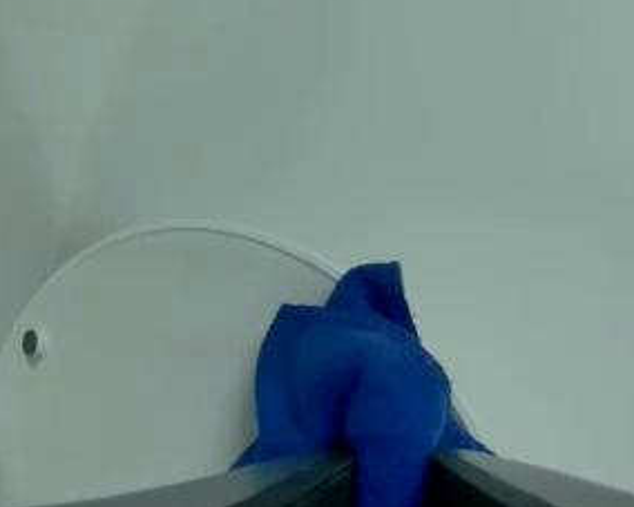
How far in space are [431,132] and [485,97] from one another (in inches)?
3.36

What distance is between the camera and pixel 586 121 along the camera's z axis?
1.069 ft

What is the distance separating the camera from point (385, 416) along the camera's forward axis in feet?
0.310

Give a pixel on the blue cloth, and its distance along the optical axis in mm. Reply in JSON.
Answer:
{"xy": [360, 385], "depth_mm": 103}

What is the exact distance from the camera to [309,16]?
469 millimetres

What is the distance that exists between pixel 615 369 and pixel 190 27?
83.4 centimetres

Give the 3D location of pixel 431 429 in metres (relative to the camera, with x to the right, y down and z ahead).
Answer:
(0.034, 0.055, 0.091)

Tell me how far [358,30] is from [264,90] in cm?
15.8

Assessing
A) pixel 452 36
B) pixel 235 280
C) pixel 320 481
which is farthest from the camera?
pixel 452 36

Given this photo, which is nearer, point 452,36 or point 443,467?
point 443,467

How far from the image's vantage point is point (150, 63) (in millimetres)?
572

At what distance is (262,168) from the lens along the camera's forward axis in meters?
0.465

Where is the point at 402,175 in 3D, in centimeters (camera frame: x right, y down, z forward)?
(10.3, -9.7, 39.9)

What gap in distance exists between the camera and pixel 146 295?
6.97 inches

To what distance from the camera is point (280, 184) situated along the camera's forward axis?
45.4cm

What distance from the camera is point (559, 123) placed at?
0.338 m

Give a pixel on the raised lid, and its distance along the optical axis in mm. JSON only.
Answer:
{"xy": [117, 340], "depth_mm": 179}

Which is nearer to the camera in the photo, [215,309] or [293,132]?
[215,309]

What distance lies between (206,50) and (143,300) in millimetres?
511
